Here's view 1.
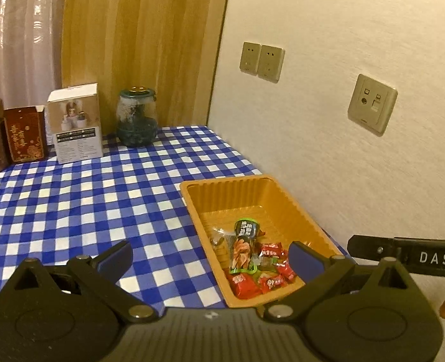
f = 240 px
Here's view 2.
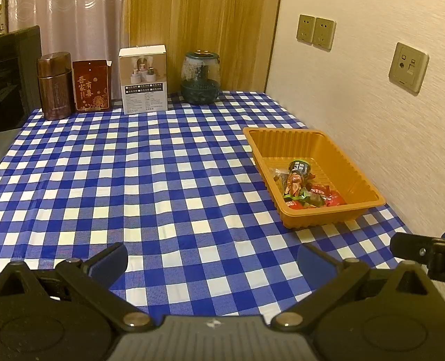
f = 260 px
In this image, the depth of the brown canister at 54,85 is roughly 23.4 in.
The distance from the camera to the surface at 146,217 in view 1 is 17.5 in.
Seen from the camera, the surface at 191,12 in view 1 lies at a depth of 23.9 in.
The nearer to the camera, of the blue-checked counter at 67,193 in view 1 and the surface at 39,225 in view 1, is the surface at 39,225 in view 1.
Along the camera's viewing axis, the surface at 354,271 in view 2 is 3.2 in out.
